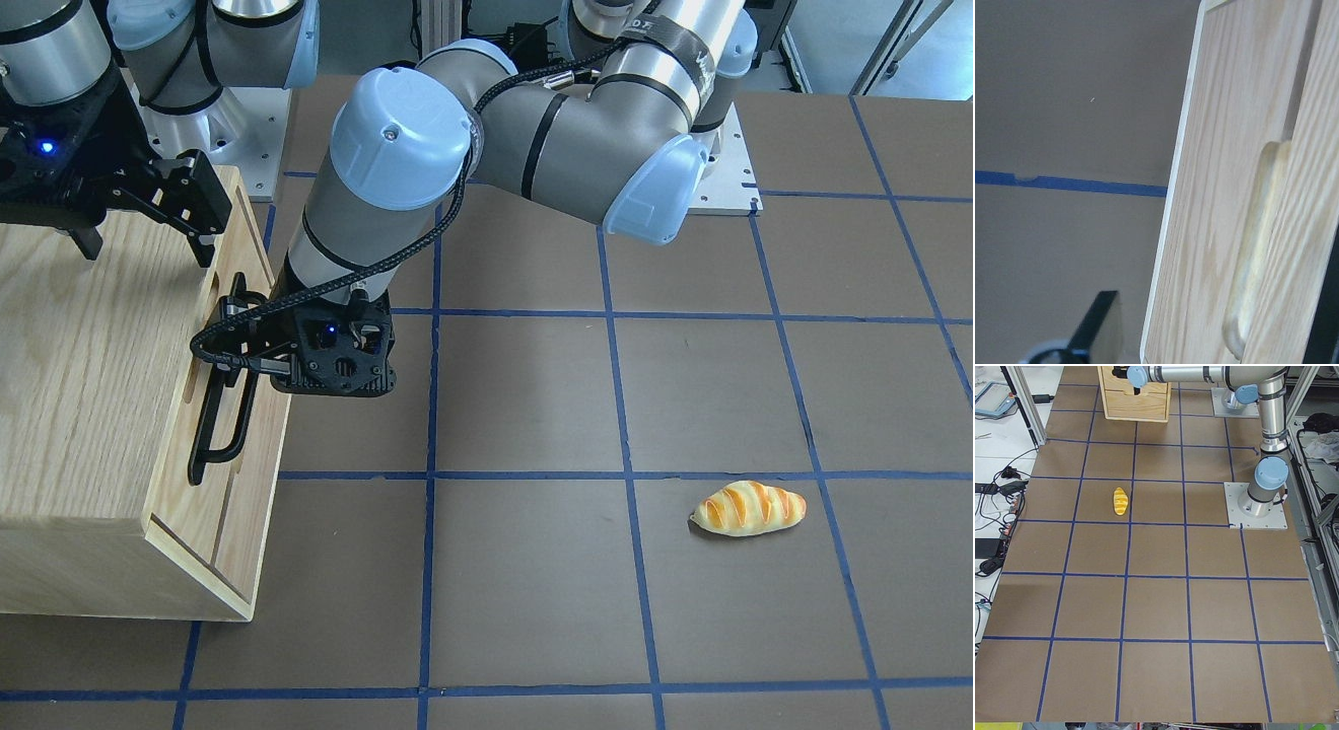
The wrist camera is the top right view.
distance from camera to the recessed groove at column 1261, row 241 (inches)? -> It's about 8.8 inches away.
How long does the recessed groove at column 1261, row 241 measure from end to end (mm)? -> Best guess, 123 millimeters.
